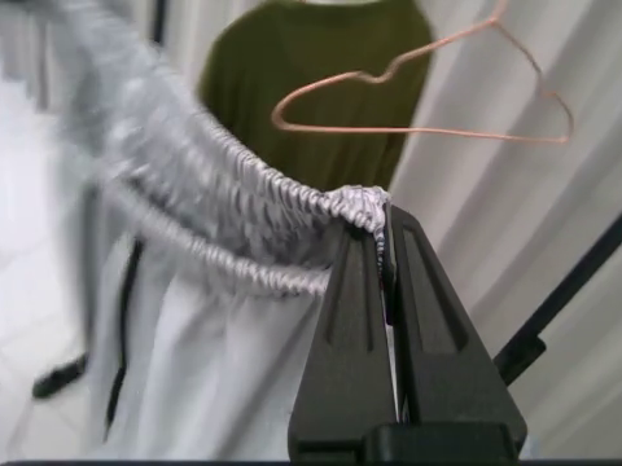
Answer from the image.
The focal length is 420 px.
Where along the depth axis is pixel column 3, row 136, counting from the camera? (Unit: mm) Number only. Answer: 1658
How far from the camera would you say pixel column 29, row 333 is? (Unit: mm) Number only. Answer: 1087
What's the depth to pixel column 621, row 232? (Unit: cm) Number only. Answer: 40.3
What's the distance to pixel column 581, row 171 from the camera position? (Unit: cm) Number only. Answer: 90.7
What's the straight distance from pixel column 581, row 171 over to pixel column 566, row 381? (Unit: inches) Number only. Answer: 24.4
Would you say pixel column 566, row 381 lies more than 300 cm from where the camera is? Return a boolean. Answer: false
